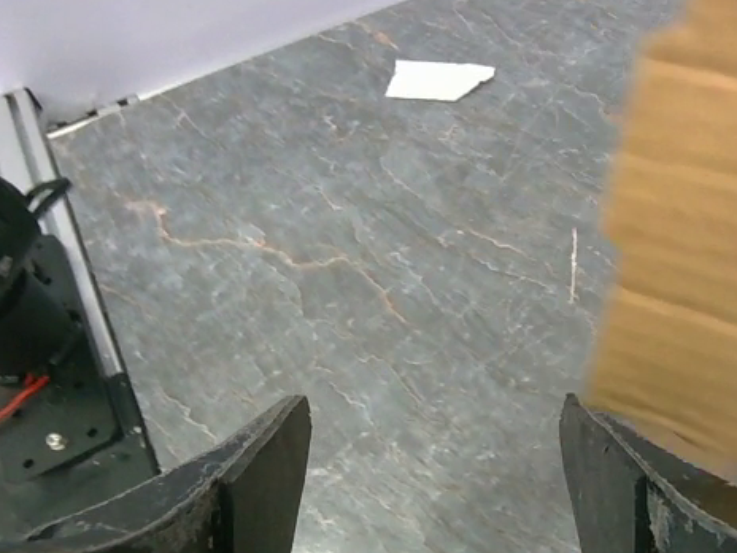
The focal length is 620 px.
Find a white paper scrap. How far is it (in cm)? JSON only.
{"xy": [442, 81], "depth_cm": 56.9}
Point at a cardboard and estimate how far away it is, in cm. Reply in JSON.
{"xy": [736, 151], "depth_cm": 7.6}
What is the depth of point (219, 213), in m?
0.498
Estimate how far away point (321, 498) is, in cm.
37.3
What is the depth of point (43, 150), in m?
0.549
